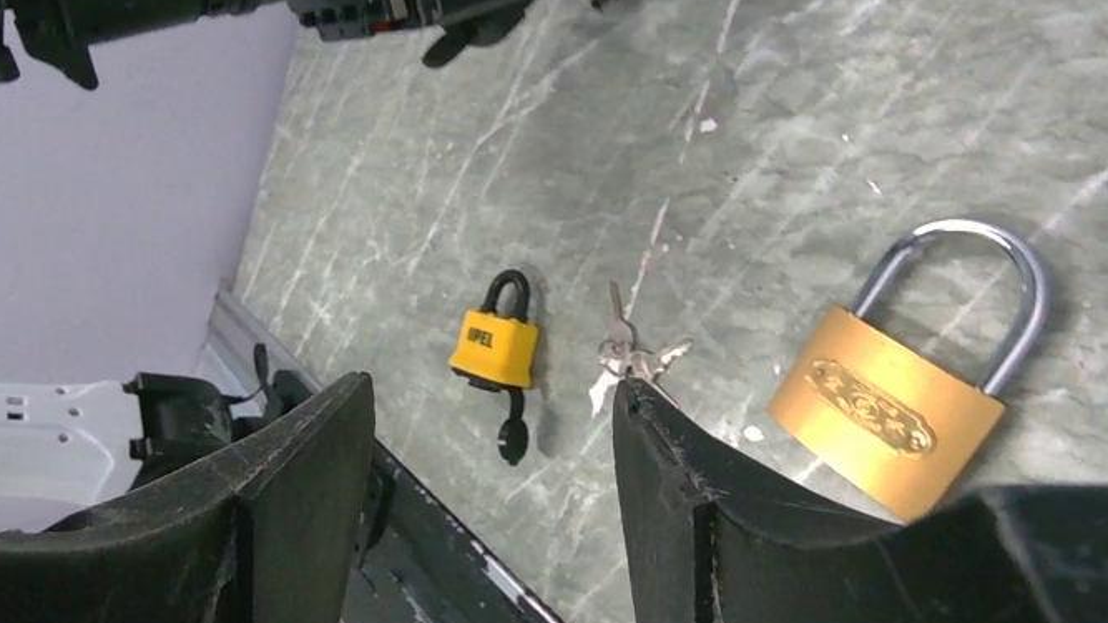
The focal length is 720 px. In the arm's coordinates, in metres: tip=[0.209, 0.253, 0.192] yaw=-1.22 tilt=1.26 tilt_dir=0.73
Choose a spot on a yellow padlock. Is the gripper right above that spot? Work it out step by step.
Yellow padlock: pixel (889, 417)
Spot straight below the gripper: (854, 417)
Offset right in the image ~ 0.011 m
Offset up in the image ~ -0.001 m
Image right, in the arm's axes = (cos(yaw), sin(yaw)) = (cos(-1.22), sin(-1.22)) = (0.344, -0.939)
Image up, in the arm's axes = (-sin(yaw), cos(yaw)) = (0.939, 0.344)
Move = offset right * image right + offset up * image up = 0.011 * (0.344, -0.939) + (-0.001) * (0.939, 0.344) = (0.003, -0.011) m
Goal = tip + move = (0.209, 0.253) + (0.003, -0.011) = (0.212, 0.242) m
Distance to move = sqrt(0.003**2 + (-0.011)**2) = 0.011 m
Lined up (within 0.02 m)? 0.011 < 0.02, so yes
